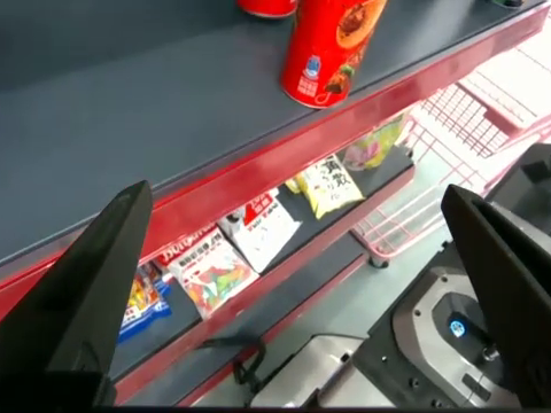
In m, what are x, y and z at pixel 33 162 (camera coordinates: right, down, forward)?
(-0.166, -0.030, 0.256)

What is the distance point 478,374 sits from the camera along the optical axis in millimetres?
358

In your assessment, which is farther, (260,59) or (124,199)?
(260,59)

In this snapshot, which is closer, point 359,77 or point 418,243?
point 359,77

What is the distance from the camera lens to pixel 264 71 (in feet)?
1.175

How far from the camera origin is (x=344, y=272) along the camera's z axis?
119.9 cm

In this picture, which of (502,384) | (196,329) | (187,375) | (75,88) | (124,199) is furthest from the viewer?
(187,375)

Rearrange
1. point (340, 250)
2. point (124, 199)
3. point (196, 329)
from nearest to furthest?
point (124, 199), point (196, 329), point (340, 250)

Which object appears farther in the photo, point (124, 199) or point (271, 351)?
point (271, 351)

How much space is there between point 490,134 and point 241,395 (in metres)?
0.863

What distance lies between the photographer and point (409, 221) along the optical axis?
1427 millimetres

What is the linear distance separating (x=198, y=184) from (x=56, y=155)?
0.328 feet

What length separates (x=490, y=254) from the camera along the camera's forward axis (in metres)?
0.101

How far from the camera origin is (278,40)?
0.389 meters

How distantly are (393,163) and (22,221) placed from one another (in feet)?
2.724

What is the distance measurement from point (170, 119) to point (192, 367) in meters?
0.818

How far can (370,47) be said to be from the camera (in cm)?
41.3

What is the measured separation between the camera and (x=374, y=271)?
1298mm

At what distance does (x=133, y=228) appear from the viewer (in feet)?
0.360

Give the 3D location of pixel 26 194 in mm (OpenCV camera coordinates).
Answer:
(-161, -8, 241)

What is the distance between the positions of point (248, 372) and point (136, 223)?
969 millimetres

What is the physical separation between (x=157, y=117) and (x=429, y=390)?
1.146 feet

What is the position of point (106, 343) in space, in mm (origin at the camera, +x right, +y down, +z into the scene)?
(-41, 33, 89)
